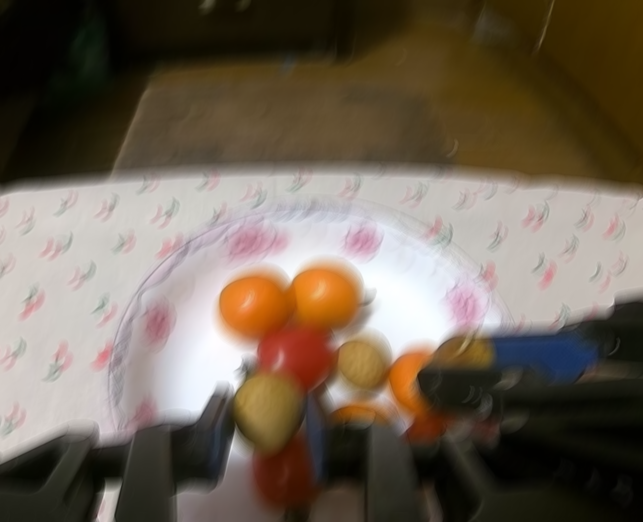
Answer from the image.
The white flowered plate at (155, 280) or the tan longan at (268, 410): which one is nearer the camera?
The tan longan.
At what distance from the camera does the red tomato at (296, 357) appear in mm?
185 mm.
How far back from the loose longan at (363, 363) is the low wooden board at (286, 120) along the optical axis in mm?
173 mm.
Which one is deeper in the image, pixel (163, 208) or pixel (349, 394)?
Pixel (163, 208).
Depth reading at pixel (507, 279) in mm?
262 mm.
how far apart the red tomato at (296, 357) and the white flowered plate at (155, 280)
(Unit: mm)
77 mm.
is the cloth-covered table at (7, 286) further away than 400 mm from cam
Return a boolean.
False
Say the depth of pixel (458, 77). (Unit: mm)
984 mm.
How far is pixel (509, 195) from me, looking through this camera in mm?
298 mm.
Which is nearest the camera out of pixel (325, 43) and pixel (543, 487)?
Pixel (543, 487).
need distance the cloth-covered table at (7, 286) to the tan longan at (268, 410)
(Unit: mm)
199 mm.
